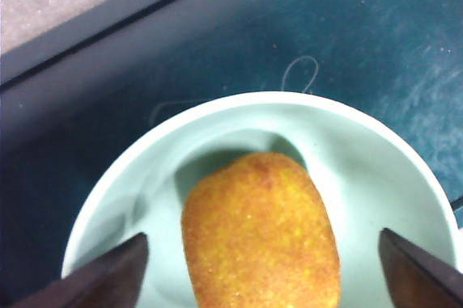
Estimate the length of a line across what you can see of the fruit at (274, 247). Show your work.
True size ~ 5.3 cm
Endpoints: (187, 267), (334, 235)
Size in the image = sqrt((334 - 187)**2 + (267 - 235)**2) = 150 px
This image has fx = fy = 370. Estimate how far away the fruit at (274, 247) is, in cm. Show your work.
Distance = focal length * true size / size in the image = 370 * 5.3 / 150 = 13.1 cm
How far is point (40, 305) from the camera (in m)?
0.079
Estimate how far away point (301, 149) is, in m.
0.154
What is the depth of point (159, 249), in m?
0.152
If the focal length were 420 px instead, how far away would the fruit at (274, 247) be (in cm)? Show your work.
Distance = focal length * true size / size in the image = 420 * 5.3 / 150 = 14.8 cm
